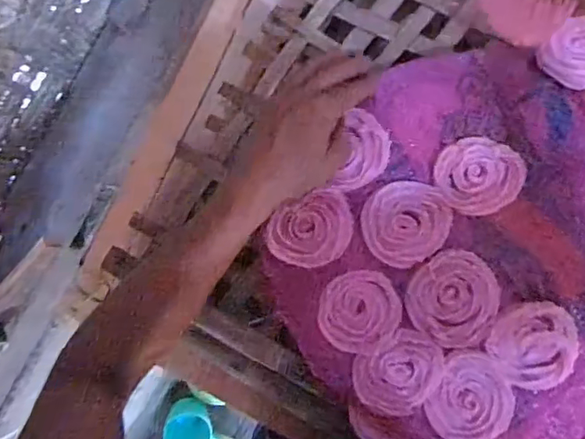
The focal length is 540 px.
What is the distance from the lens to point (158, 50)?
70.6 centimetres

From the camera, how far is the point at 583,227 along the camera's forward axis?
46.3 cm

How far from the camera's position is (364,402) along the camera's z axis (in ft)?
1.510

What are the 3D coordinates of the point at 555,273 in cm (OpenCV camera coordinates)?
(22.7, 4.6, 46.2)

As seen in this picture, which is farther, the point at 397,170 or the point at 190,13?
the point at 190,13

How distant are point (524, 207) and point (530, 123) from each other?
2.99 inches

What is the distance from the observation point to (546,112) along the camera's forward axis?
48.1cm

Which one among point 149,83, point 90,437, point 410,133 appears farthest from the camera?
point 149,83

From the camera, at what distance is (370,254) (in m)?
0.474

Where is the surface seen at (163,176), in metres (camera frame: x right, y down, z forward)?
(-0.134, -0.044, 0.560)

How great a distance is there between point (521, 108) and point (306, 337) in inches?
11.14

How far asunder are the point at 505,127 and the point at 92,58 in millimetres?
548

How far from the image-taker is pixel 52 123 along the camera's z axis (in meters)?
0.733

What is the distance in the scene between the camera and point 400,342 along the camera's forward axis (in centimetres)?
46.6

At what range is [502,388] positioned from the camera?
454mm

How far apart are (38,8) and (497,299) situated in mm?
585

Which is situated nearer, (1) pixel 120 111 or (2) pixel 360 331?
(2) pixel 360 331

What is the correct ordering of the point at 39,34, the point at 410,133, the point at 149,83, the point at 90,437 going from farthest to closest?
1. the point at 149,83
2. the point at 39,34
3. the point at 410,133
4. the point at 90,437

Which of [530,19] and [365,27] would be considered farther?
[365,27]

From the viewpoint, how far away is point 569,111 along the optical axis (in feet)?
1.573

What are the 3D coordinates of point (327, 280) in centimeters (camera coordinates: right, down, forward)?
(3.1, 5.4, 47.9)

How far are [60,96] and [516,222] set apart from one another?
59.4cm

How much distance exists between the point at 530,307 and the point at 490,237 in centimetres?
6.8
